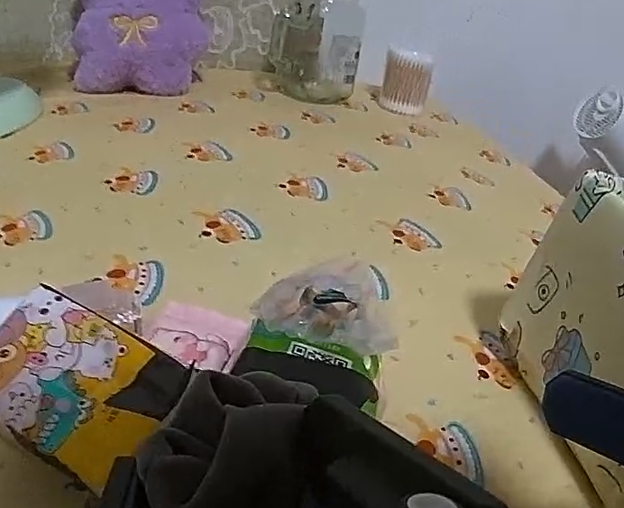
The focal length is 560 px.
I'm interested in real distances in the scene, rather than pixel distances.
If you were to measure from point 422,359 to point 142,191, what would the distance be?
202 millimetres

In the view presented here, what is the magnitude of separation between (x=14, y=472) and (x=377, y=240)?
0.803 ft

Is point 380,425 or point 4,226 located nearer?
point 380,425

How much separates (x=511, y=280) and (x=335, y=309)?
7.30 inches

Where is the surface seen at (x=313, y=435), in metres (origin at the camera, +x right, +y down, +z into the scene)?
(0.001, 0.034, 0.102)

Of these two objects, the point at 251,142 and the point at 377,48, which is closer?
the point at 251,142

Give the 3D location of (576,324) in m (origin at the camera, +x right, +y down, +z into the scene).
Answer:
(0.112, 0.025, 0.212)

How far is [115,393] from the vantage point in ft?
0.504

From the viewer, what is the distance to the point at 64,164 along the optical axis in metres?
0.358

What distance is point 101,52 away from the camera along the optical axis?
0.494 metres

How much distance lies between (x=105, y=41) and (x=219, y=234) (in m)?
0.307

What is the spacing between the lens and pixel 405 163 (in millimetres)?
470

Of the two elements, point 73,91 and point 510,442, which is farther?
point 73,91

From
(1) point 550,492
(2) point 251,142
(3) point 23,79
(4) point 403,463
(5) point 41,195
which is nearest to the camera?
(4) point 403,463

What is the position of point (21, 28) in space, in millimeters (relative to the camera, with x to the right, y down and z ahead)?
(-318, -273, 540)

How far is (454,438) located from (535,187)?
1.188 ft

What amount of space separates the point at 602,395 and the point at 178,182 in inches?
11.48

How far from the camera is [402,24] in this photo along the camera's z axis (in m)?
0.702

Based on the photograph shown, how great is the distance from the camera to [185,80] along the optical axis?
53.9cm

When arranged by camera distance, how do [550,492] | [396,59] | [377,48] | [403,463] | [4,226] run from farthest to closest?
[377,48]
[396,59]
[4,226]
[550,492]
[403,463]

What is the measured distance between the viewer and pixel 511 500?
0.188m

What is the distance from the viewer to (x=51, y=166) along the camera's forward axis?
355 millimetres

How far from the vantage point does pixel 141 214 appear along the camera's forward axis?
313mm
